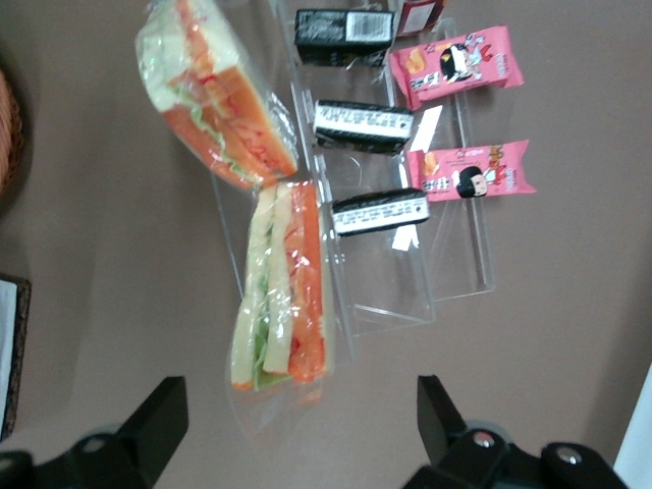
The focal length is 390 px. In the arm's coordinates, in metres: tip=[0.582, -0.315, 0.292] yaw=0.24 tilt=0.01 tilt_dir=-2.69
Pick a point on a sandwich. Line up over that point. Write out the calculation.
Sandwich: at (283, 290)
Going straight down, the gripper lands at: (314, 328)
Offset right in the picture: about -0.018 m
Offset up in the picture: about 0.018 m
Picture right, in the arm's axes = (cos(yaw), sin(yaw)) = (cos(0.24), sin(0.24)) = (0.971, 0.238)
Picture up, in the arm's axes = (-sin(yaw), cos(yaw)) = (-0.238, 0.971)
Move = offset right * picture right + offset up * picture up = -0.018 * (0.971, 0.238) + 0.018 * (-0.238, 0.971) = (-0.022, 0.013) m
New position = tip + move = (0.582, -0.315) + (-0.022, 0.013) = (0.560, -0.302) m
Length of the move = sqrt((-0.022)^2 + 0.013^2) = 0.026 m
Lined up before moving (within 0.02 m)? 0.026 >= 0.02, so no
